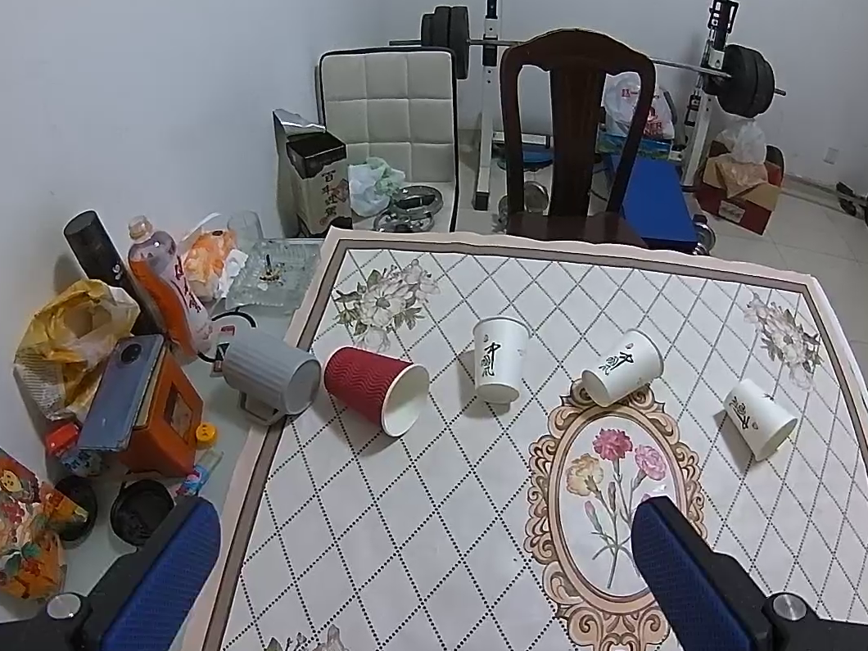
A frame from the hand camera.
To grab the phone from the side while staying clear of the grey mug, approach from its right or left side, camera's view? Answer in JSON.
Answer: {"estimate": "left"}
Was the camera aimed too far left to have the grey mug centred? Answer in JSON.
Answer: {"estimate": "no"}
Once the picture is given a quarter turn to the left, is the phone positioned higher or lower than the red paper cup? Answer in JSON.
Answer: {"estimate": "lower"}
